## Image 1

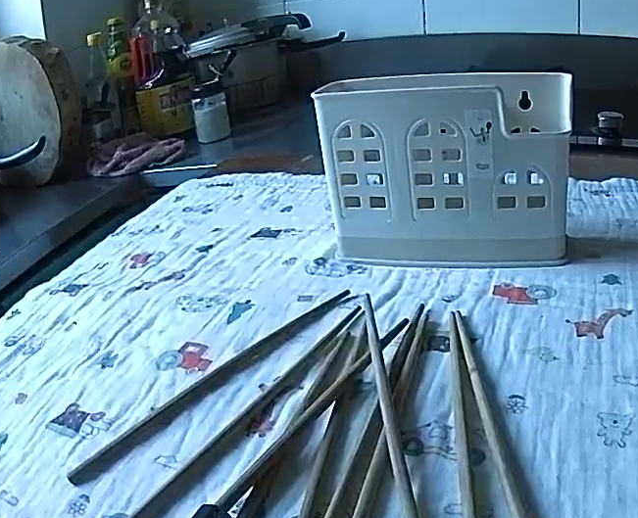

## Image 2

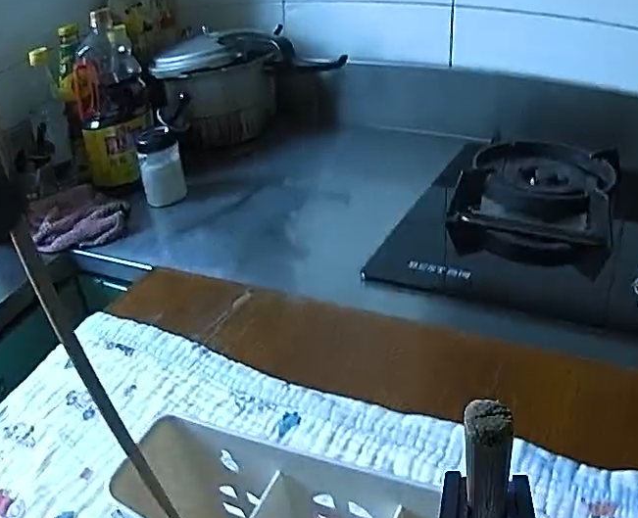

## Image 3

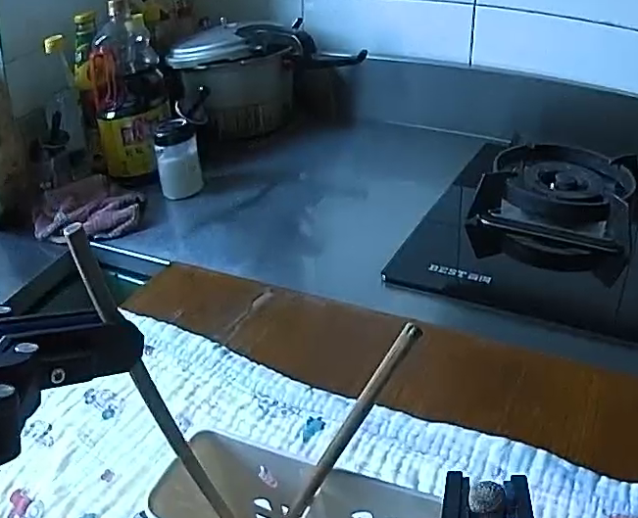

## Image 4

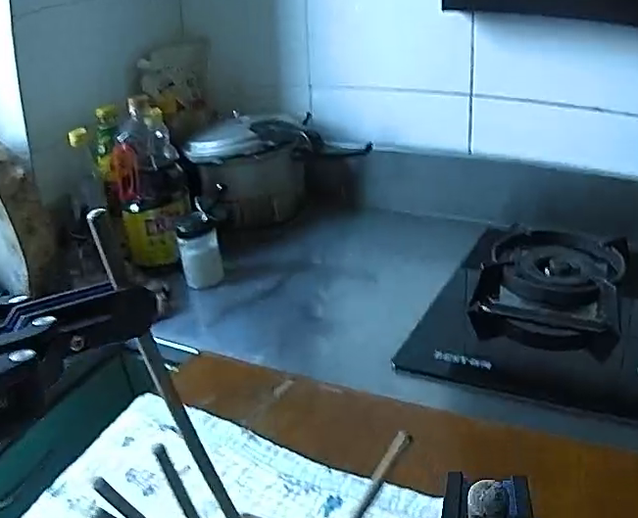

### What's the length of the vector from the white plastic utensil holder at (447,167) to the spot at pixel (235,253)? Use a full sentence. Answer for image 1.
Between the white plastic utensil holder at (447,167) and the spot at pixel (235,253), the distance is 22.4 centimeters.

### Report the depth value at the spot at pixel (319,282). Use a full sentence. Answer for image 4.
Relative to the camera, the spot at pixel (319,282) sits at a depth of 92.0 centimeters.

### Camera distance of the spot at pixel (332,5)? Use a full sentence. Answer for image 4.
The range from the camera to the spot at pixel (332,5) is 106.4 centimeters.

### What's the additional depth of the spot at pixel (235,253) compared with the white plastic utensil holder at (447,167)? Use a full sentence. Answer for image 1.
Along the optical axis, the spot at pixel (235,253) is offset behind the white plastic utensil holder at (447,167) by 13.1 centimeters.

